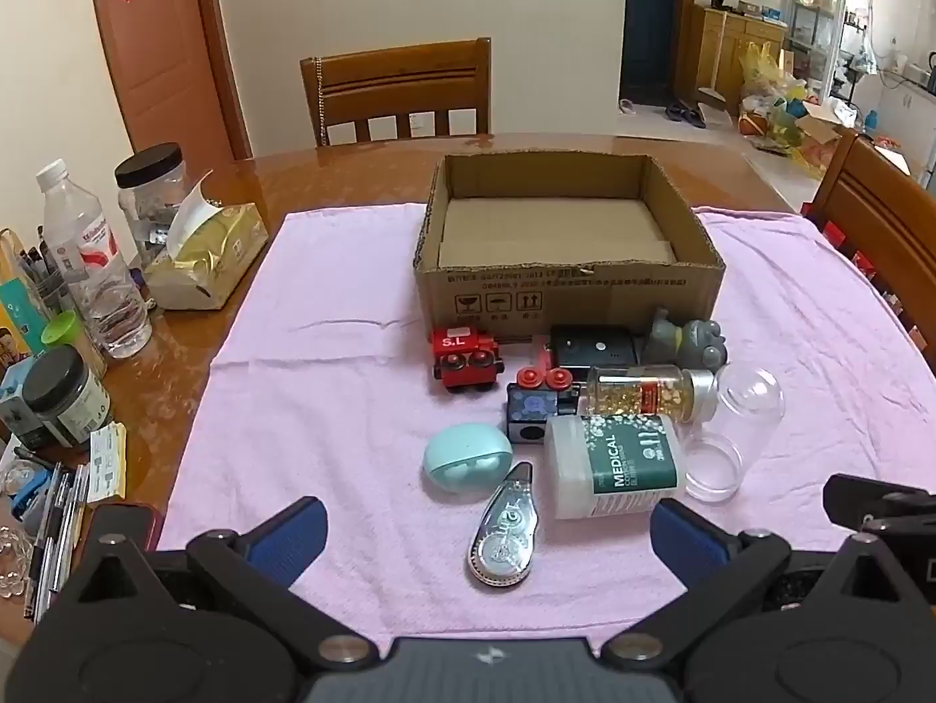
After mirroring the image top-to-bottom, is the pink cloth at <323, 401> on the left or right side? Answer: left
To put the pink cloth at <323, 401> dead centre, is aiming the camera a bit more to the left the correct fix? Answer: yes
